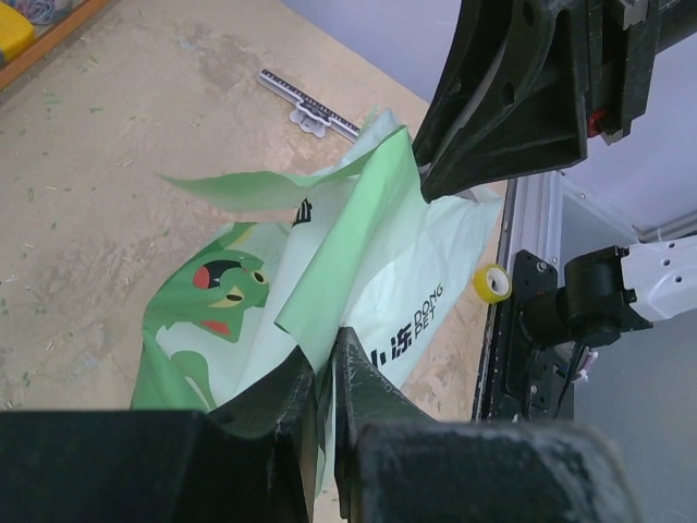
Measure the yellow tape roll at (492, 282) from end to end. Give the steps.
Physical span: about 4.8 cm
Edges: (483, 266), (501, 301)
Apparent span = sqrt((501 - 483)^2 + (301 - 266)^2) = 39 px
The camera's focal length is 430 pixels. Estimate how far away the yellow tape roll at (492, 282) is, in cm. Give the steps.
Distance = focal length * physical span / apparent span = 430 * 4.8 / 39 = 52.9 cm
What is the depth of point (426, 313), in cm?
19.2
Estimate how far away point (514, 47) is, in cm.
15.1
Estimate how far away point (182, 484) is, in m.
0.032
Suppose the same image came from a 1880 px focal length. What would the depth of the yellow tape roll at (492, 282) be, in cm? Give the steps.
Distance = focal length * physical span / apparent span = 1880 * 4.8 / 39 = 231.4 cm
